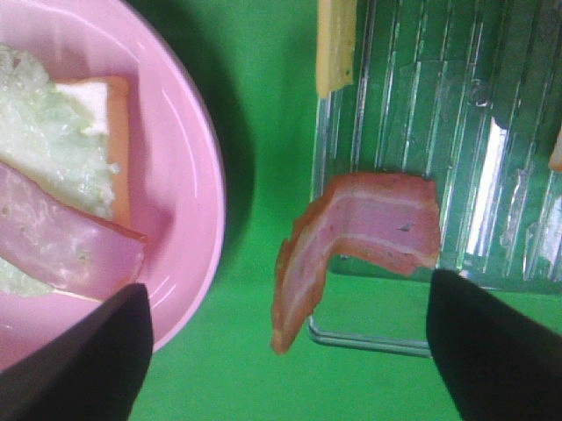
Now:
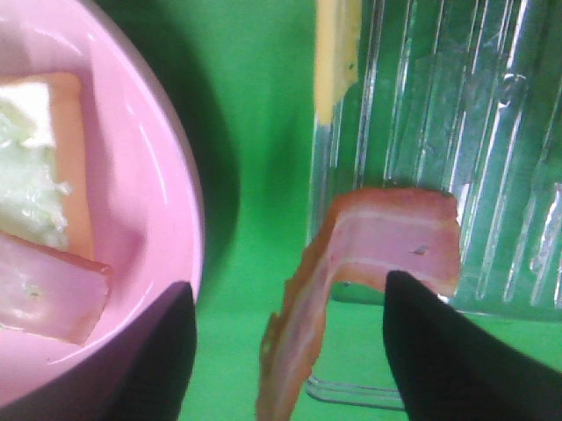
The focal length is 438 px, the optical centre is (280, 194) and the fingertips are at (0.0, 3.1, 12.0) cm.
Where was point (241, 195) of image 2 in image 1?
[255, 180]
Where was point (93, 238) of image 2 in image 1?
[130, 214]
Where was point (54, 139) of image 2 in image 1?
[108, 127]
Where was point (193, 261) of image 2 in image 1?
[217, 230]
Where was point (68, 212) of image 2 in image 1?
[116, 188]
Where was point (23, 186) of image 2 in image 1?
[80, 166]
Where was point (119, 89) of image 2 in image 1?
[160, 90]
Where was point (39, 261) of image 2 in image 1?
[88, 229]
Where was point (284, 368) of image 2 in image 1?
[292, 294]
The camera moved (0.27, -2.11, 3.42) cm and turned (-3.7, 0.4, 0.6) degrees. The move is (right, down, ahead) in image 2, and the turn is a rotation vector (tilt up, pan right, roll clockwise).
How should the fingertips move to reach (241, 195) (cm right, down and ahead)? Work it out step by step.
Same point in image 1: (255, 180)
Lens distortion: small
With the camera's turn undone = (255, 180) rotated by (3.7, -0.4, -0.6) degrees = (252, 152)
Disparity in y = 152 − 195 = -43 px
Pixels from centre = 152 − 194 = -42 px
Depth = (focal length × move down − pixels from centre × move ahead) ÷ disparity = (438 × (-2.11) − (-42) × 3.42) ÷ (-43) = (-924.18 − (-143.64)) ÷ (-43) = -780.54 ÷ (-43) = 18.2 cm
Right of the camera = (x − centre x) × depth ÷ focal length = (241 − 280) × 18.2 ÷ 438 = -1.6 cm
Down from the camera = (y − centre y) × depth ÷ focal length = (195 − 194) × 18.2 ÷ 438 = 0.0 cm
From the fingertips = (right, down, depth) − fingertips = (-1.6, 0.0, 18.2) − (0.0, 3.1, 12.0) = (-1.6, -3.1, 6.2) cm
If I closed now, would that point be between the fingertips? no
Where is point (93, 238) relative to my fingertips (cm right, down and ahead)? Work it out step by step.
Same point in image 1: (130, 214)
Lens distortion: small
With the camera's turn undone = (130, 214) rotated by (3.7, -0.4, -0.6) degrees = (127, 187)
Disparity in y = 187 − 238 = -51 px
Pixels from centre = 187 − 194 = -7 px
Depth = (focal length × move down − pixels from centre × move ahead) ÷ disparity = (438 × (-2.11) − (-7) × 3.42) ÷ (-51) = (-924.18 − (-23.94)) ÷ (-51) = -900.24 ÷ (-51) = 17.7 cm
Right of the camera = (x − centre x) × depth ÷ focal length = (93 − 280) × 17.7 ÷ 438 = -7.6 cm
Down from the camera = (y − centre y) × depth ÷ focal length = (238 − 194) × 17.7 ÷ 438 = 1.8 cm
From the fingertips = (right, down, depth) − fingertips = (-7.6, 1.8, 17.7) − (0.0, 3.1, 12.0) = (-7.6, -1.3, 5.7) cm
If I closed now, would that point be between the fingertips? no
